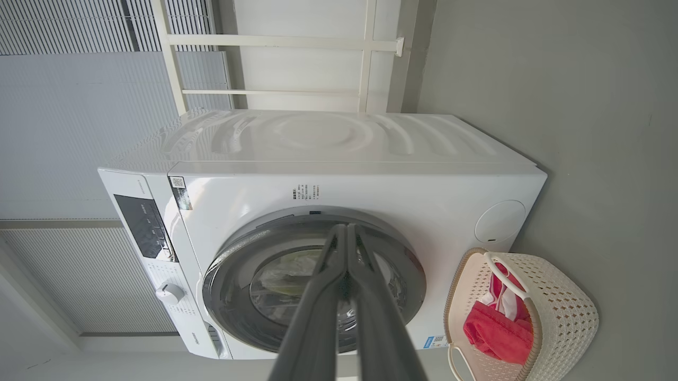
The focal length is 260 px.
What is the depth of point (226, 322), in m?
0.534
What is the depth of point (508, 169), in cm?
45.7
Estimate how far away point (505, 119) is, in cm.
57.2
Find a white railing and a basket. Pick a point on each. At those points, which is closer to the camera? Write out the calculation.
White railing: pixel (368, 45), depth ≈ 98.0 cm
Basket: pixel (561, 308), depth ≈ 36.4 cm
Depths: 36.4 < 98.0
Answer: basket
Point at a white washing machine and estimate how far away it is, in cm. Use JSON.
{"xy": [234, 188], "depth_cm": 42.5}
